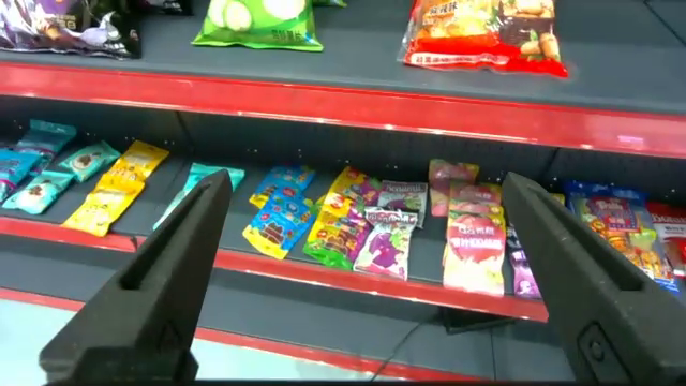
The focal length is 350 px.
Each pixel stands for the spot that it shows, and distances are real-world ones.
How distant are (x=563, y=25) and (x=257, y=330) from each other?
98.7cm

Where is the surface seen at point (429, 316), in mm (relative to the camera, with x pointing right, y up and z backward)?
(257, -340, -1029)

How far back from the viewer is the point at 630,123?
1.155 feet

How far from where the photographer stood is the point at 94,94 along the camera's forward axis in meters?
0.451

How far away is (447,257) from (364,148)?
31.8cm

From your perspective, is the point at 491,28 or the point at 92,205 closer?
the point at 491,28

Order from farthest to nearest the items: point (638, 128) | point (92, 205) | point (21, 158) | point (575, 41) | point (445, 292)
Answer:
point (21, 158) > point (92, 205) > point (445, 292) > point (575, 41) > point (638, 128)

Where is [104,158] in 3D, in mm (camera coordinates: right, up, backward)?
(-643, 116, -953)

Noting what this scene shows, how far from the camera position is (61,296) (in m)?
1.288

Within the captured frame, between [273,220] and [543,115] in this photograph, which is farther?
[273,220]

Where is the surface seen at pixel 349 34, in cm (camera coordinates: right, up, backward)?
(1.2, 22.4, -47.4)

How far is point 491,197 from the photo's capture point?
31.00 inches

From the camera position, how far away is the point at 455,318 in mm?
1005

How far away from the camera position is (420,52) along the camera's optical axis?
1.343 ft

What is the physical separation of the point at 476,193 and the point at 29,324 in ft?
4.867

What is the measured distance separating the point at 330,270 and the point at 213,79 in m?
0.427

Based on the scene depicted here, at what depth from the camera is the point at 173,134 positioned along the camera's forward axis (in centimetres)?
93.5

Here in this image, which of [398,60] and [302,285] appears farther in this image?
[302,285]

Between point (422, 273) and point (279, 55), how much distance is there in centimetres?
47.9

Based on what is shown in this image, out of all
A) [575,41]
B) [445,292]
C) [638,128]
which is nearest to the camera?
[638,128]

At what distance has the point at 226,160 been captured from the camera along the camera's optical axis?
91.7 centimetres

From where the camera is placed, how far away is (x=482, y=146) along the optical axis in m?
0.779

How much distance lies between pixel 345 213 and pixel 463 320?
51.3cm
